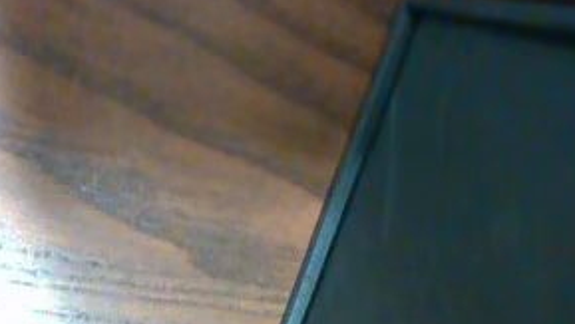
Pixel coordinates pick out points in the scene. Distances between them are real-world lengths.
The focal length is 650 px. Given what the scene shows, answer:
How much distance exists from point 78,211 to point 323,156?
0.045 metres

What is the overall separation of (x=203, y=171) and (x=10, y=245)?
0.033 meters

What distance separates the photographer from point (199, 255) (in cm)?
12.3

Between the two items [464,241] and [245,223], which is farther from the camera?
[245,223]

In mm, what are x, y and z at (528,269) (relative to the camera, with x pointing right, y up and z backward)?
(33, -15, -85)

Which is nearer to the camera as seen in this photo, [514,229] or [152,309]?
[514,229]

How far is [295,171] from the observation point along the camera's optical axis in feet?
0.410

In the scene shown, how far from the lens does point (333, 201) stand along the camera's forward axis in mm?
126

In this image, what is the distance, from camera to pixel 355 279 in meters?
0.119

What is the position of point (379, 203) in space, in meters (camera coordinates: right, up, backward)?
(0.017, -0.008, -0.118)

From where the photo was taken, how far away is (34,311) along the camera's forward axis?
0.115 metres

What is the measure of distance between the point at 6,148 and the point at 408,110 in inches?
2.57

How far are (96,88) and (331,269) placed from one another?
0.052 meters

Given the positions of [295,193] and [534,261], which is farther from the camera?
[295,193]

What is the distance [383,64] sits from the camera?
4.82 inches

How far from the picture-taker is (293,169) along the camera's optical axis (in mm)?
125

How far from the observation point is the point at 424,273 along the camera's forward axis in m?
0.104

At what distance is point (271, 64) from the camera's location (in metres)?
0.117

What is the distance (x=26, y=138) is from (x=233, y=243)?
0.130 feet

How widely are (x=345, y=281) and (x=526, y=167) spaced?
0.045 metres

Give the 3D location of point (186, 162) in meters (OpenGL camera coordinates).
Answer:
(-0.017, 0.000, -0.117)
